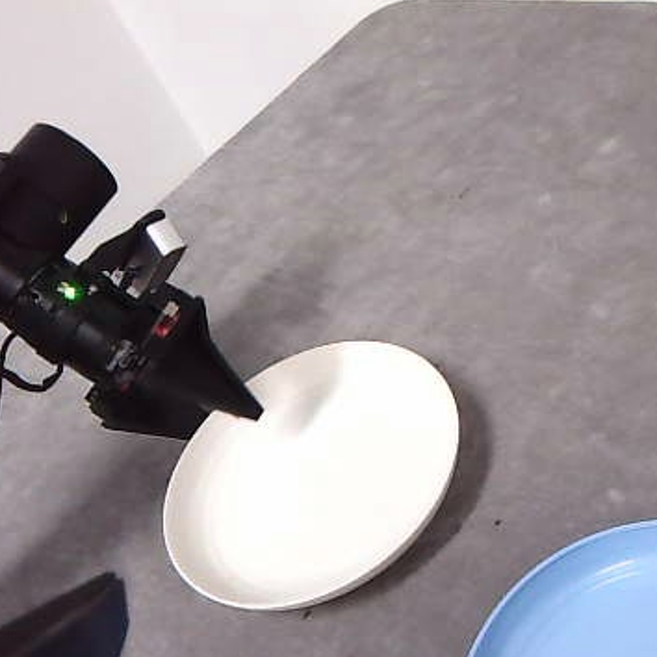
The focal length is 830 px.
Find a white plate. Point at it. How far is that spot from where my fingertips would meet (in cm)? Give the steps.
Where the fingertips would meet: pixel (439, 597), depth ≈ 12.3 cm
White plate: pixel (292, 505), depth ≈ 53.4 cm
Ahead = object depth − fingertip depth = 53.4 − 12.3 = 41.1 cm
Right of the fingertips ≈ -9.0 cm
Down from the fingertips ≈ 4.0 cm
Straight-line distance = √(ahead² + right² + down²) = √(41.1² + (-9.0)² + 4.0²) = 42.3 cm
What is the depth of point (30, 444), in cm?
67.3
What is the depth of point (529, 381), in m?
0.53
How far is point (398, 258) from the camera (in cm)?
66.2
